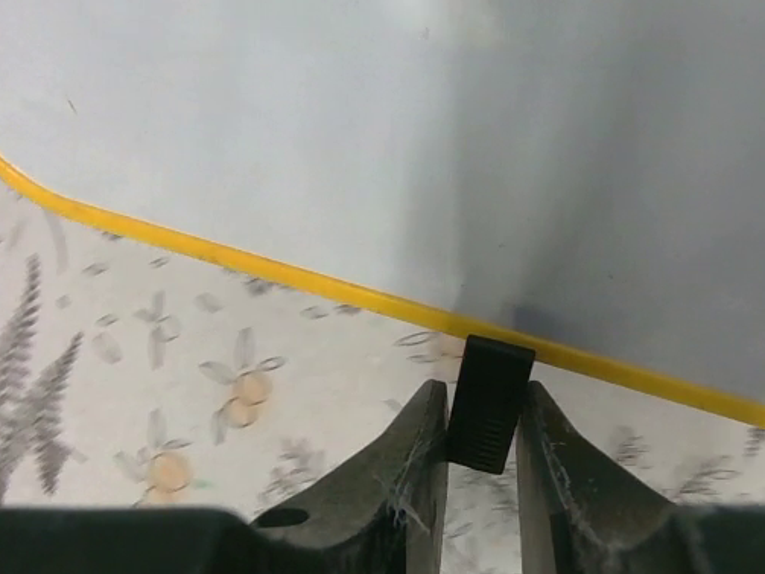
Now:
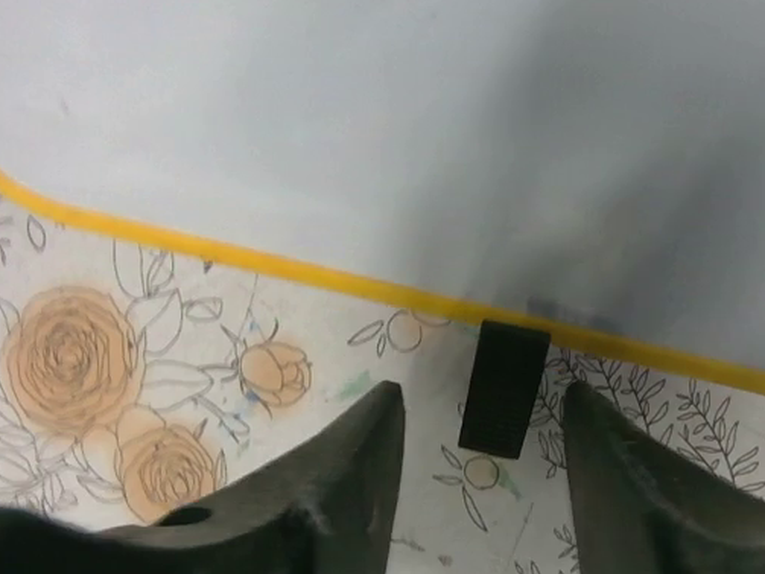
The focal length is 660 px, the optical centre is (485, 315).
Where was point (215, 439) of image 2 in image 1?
out of view
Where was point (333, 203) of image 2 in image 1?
[70, 421]
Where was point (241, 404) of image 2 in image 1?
out of view
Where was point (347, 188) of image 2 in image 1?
[75, 405]
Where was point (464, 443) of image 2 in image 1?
moved
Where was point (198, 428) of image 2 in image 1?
out of view
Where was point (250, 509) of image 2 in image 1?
on the gripper
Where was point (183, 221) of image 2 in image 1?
out of view
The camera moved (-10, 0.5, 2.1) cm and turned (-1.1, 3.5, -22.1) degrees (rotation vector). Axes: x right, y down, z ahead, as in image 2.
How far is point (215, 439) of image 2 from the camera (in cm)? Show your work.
Same point in image 1: out of view, so can't triangulate
Estimated depth: about 16.8 cm
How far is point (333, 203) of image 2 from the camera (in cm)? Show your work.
Same point in image 1: (70, 421)
Lens distortion: small
Corrected for the turn = (70, 421) rotated by (1.1, -3.5, 22.1) degrees = (5, 234)
Shift in x = 5 - 333 = -328 px
Pixels from centre = 5 - 485 = -480 px
Depth = (focal length * move right - pixels from centre * move ahead) / shift = (660 * (-10) - (-480) * 2.1) / (-328) = (-6600 - (-1008)) / (-328) = -5592 / (-328) = 17.0 cm
